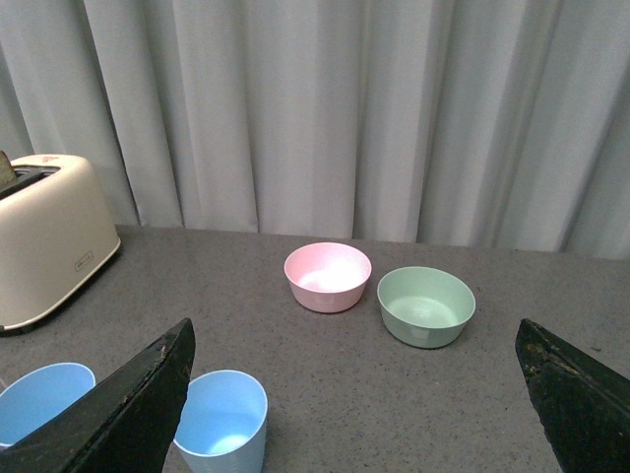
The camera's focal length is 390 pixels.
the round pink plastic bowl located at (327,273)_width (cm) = 11.1
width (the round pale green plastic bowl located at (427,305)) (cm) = 11.3
